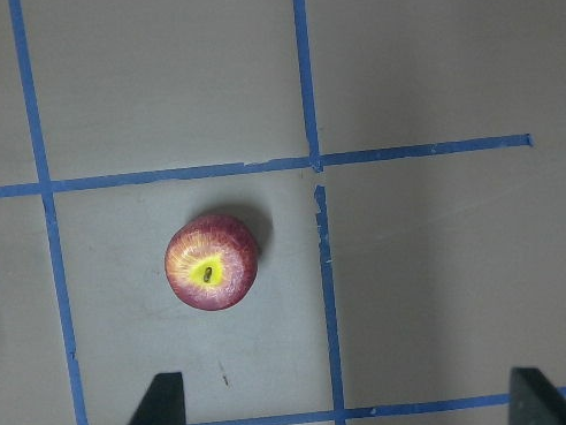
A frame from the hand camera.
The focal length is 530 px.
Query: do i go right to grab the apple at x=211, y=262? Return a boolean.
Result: false
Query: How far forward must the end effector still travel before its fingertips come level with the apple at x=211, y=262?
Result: about 254 millimeters
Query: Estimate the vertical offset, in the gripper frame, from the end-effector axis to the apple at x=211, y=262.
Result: 28 millimeters down
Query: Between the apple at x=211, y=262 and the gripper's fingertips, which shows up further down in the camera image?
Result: the gripper's fingertips
